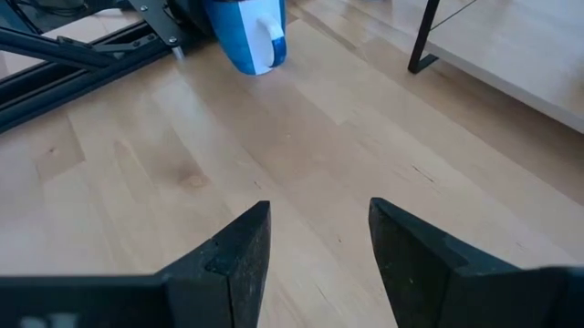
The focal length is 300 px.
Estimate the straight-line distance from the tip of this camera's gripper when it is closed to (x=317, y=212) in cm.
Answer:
15.6

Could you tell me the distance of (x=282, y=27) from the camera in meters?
0.312

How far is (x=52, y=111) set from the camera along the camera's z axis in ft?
1.185

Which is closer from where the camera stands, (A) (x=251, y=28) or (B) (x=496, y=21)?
(A) (x=251, y=28)

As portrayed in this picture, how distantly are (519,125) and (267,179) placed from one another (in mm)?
260

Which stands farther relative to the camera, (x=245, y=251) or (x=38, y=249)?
(x=38, y=249)

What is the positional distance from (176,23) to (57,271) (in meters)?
0.318

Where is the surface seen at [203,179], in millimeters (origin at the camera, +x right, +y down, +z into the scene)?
(-86, 14, 291)

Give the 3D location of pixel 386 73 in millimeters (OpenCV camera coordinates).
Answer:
(113, -109, 354)

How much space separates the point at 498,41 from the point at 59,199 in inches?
18.51

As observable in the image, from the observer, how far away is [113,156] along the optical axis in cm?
31.5

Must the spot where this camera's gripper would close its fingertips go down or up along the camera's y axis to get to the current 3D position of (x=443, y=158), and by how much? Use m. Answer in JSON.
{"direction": "up", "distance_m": 0.024}

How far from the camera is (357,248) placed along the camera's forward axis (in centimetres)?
24.3

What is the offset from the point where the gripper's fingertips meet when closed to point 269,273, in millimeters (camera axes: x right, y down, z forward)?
(-28, 69, 127)

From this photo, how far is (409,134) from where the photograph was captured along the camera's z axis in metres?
0.302

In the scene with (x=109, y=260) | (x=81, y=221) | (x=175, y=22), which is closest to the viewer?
(x=109, y=260)

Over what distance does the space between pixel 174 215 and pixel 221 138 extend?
9.3 centimetres

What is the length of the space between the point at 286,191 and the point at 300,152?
4.6cm

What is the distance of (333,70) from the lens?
14.33 inches

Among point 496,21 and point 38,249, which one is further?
point 496,21

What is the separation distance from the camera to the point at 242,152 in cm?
30.5

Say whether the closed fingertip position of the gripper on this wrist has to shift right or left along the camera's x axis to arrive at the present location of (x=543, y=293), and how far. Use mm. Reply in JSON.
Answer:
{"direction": "right", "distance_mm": 24}

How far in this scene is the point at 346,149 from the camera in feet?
0.975

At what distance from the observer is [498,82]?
0.907ft

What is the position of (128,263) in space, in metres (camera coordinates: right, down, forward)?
(-0.138, 0.084, 0.249)

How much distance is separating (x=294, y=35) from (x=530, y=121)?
0.296m

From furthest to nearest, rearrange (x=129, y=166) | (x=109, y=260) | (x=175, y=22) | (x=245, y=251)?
(x=175, y=22)
(x=129, y=166)
(x=109, y=260)
(x=245, y=251)
